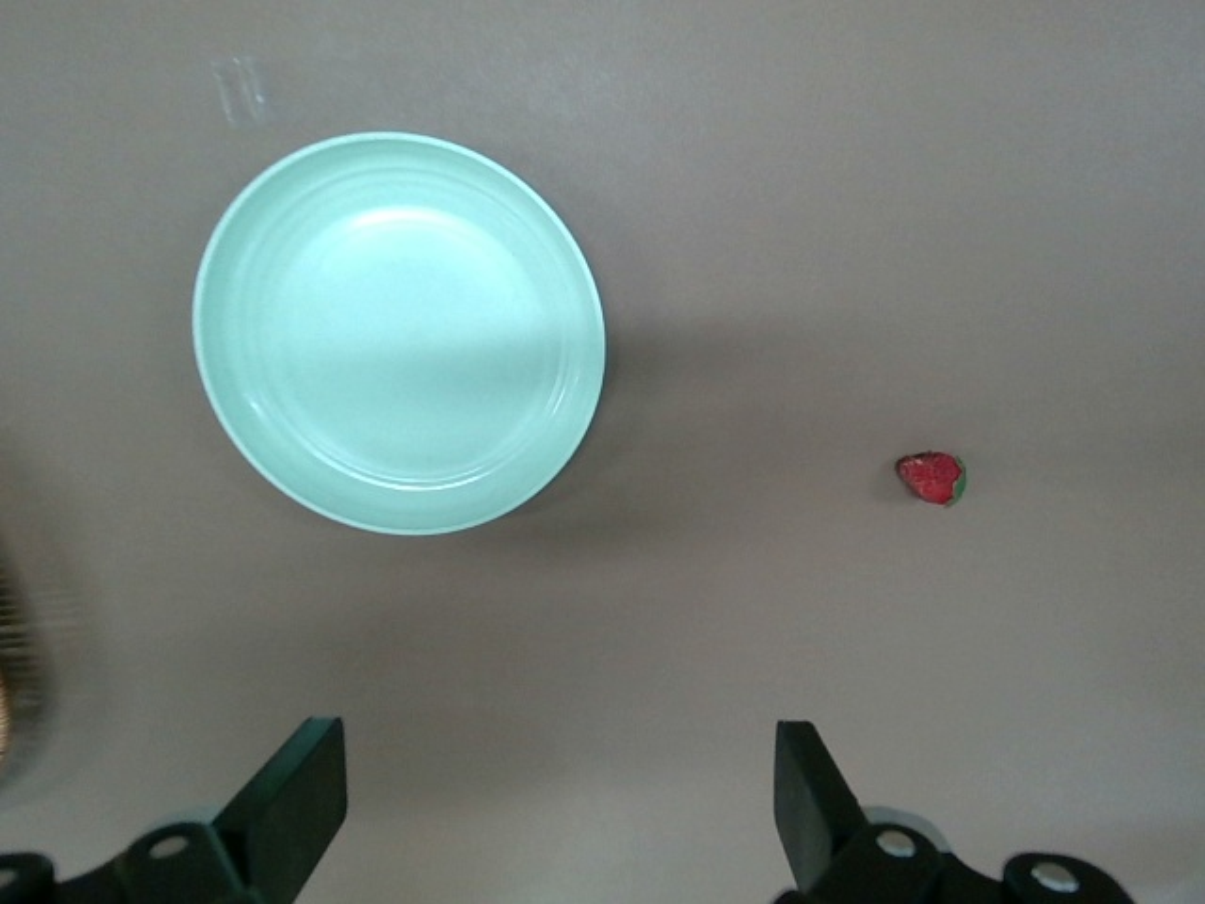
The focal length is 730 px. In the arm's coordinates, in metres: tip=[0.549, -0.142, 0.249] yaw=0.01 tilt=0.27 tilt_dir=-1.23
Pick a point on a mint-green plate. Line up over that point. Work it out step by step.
Mint-green plate: at (400, 338)
Going straight down, the gripper lands at: (546, 429)
Offset right in the image ~ -0.073 m
Offset up in the image ~ 0.050 m
Image right, in the arm's axes = (cos(yaw), sin(yaw)) = (cos(0.01), sin(0.01)) = (1.000, 0.010)
Image up, in the arm's axes = (-sin(yaw), cos(yaw)) = (-0.010, 1.000)
Move = offset right * image right + offset up * image up = -0.073 * (1.000, 0.010) + 0.050 * (-0.010, 1.000) = (-0.073, 0.049) m
New position = tip + move = (0.549, -0.142) + (-0.073, 0.049) = (0.476, -0.093) m
Distance to move = sqrt((-0.073)**2 + 0.049**2) = 0.088 m
Lined up before moving (within 0.02 m)? 0.088 >= 0.02, so no
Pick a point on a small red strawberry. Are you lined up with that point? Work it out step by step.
Small red strawberry: at (934, 475)
Going straight down, the gripper lands at: (546, 429)
Offset right in the image ~ 0.221 m
Offset up in the image ~ -0.038 m
Image right, in the arm's axes = (cos(yaw), sin(yaw)) = (cos(0.01), sin(0.01)) = (1.000, 0.010)
Image up, in the arm's axes = (-sin(yaw), cos(yaw)) = (-0.010, 1.000)
Move = offset right * image right + offset up * image up = 0.221 * (1.000, 0.010) + (-0.038) * (-0.010, 1.000) = (0.221, -0.036) m
New position = tip + move = (0.549, -0.142) + (0.221, -0.036) = (0.770, -0.178) m
Distance to move = sqrt(0.221**2 + (-0.036)**2) = 0.224 m
Lined up (within 0.02 m)? 0.224 >= 0.02, so no
